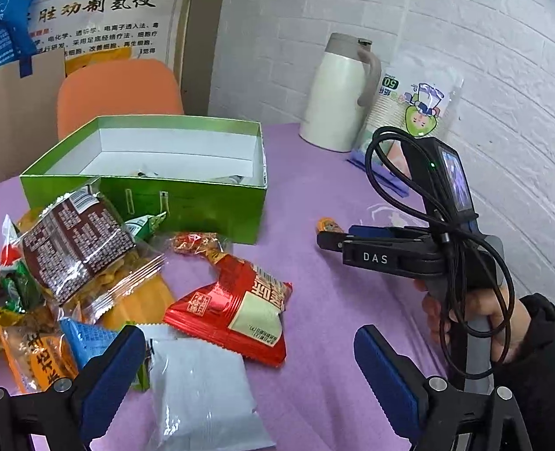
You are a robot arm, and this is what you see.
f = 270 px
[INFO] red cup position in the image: Red cup not found.
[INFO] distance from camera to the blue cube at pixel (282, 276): No blue cube visible.
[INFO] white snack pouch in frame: Yes.
